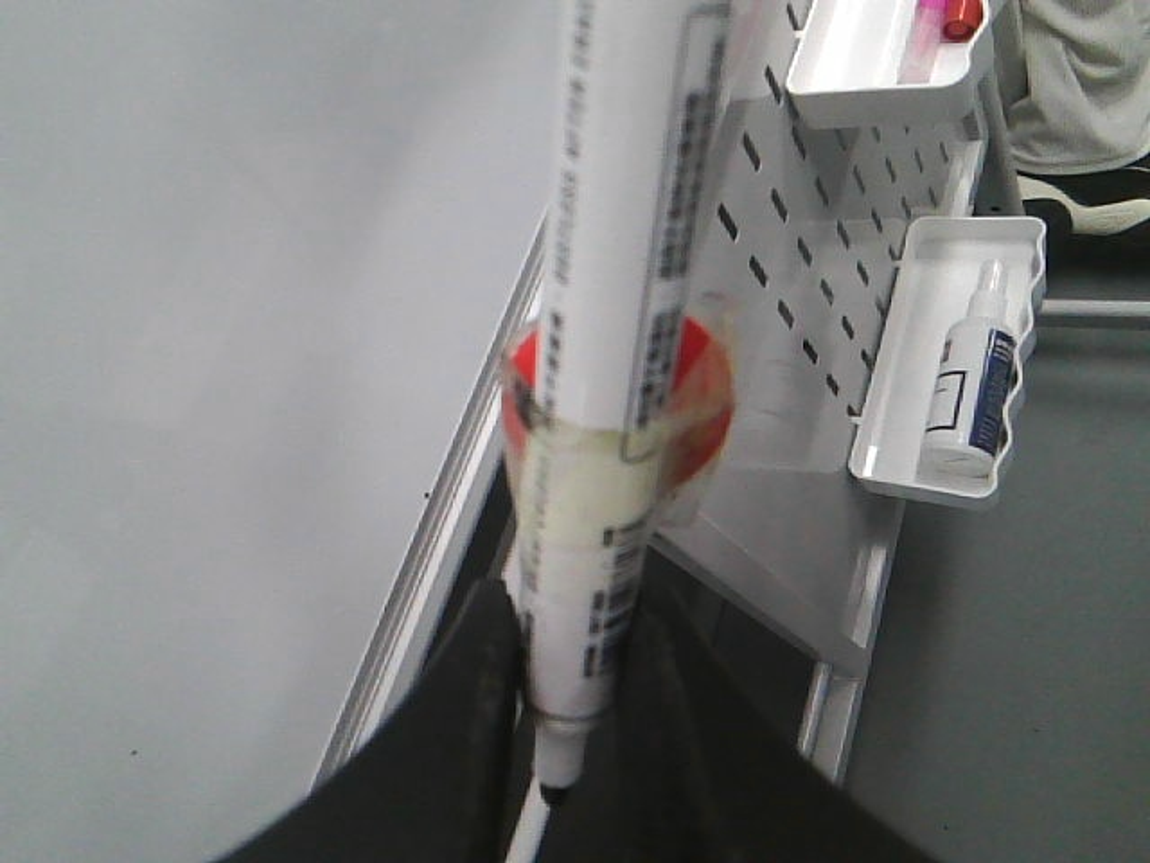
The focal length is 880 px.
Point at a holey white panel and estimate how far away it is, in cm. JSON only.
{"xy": [809, 270], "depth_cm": 48.9}
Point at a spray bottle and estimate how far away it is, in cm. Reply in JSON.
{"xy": [974, 385], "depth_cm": 53.1}
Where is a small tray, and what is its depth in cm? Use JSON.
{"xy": [890, 475], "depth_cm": 55.2}
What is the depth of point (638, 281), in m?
0.088
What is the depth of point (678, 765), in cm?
7.4
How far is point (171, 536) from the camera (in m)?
0.198
